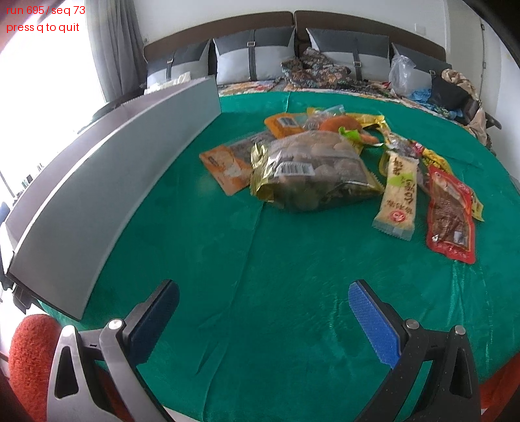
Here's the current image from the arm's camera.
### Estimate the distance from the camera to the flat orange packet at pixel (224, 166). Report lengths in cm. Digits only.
24.4

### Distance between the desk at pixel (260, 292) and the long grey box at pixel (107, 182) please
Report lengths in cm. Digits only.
19.3

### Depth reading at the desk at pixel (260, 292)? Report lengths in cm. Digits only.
13.8

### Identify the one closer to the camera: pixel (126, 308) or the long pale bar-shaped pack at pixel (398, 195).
pixel (126, 308)

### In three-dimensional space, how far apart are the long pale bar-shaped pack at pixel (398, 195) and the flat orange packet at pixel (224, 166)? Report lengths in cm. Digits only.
20.2

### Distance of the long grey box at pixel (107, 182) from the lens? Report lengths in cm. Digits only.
16.6

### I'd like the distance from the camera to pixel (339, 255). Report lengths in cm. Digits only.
15.1

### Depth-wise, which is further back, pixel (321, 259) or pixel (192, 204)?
pixel (192, 204)

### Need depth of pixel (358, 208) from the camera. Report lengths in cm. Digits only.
18.1

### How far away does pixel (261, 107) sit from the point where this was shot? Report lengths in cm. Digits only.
41.7

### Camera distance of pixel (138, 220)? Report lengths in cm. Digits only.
20.4

